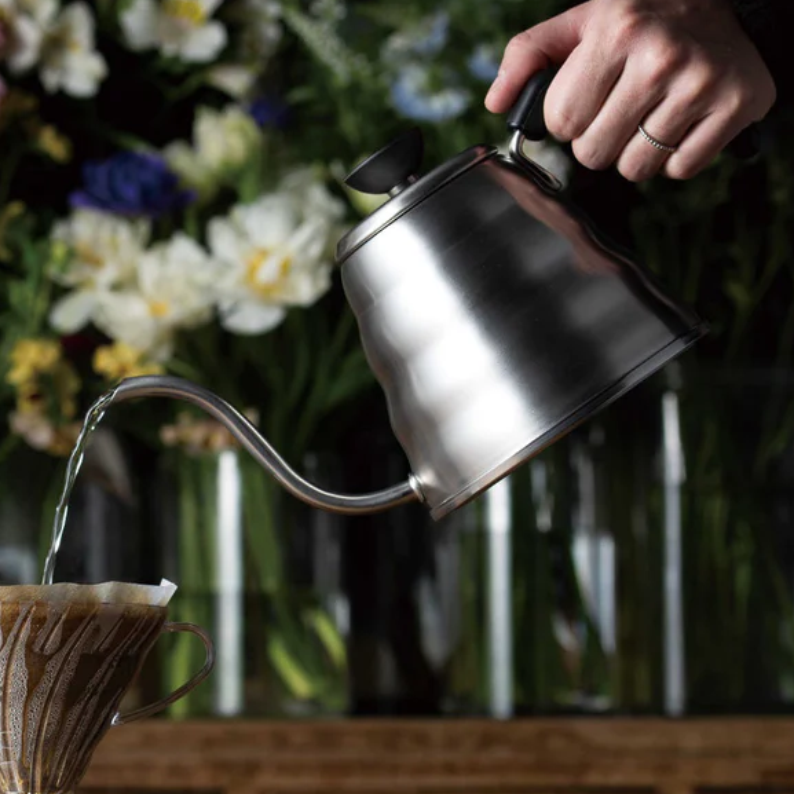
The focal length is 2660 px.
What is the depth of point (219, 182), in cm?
211.3
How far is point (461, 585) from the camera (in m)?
2.025
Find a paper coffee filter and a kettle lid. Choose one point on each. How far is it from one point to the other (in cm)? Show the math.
Paper coffee filter: pixel (44, 593), depth ≈ 104.7 cm
Kettle lid: pixel (401, 183), depth ≈ 107.7 cm
Difference across the image ≈ 21.8 cm
Depth difference = 107.7 − 104.7 = 3.0 cm
Straight-line distance = √(difference across the image² + depth difference²) = √(21.8² + 3.0²) = 22.0 cm
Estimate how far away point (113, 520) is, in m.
2.044
